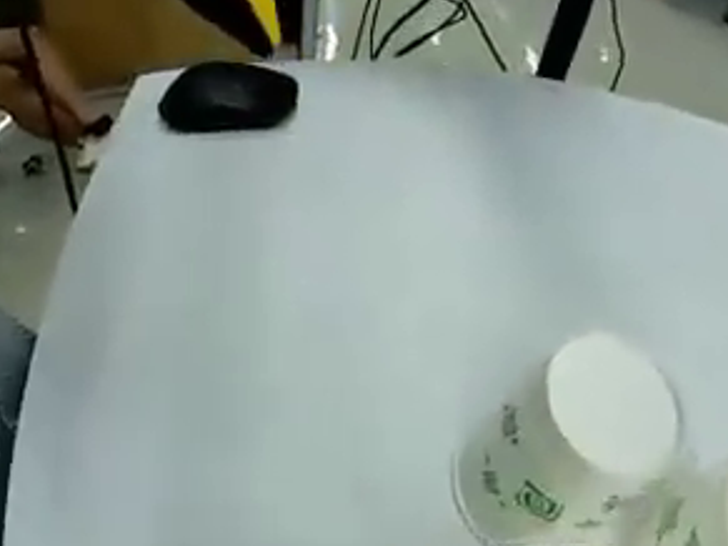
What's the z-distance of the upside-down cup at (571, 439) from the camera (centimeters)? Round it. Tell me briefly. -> Its depth is about 14 cm.
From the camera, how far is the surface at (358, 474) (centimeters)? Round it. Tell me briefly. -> 21 cm from the camera.
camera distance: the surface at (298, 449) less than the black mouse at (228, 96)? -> Yes
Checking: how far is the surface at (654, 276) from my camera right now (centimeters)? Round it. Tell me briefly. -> Somewhere near 30 cm.
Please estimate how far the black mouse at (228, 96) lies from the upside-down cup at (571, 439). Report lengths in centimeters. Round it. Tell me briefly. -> Roughly 31 cm in a straight line.
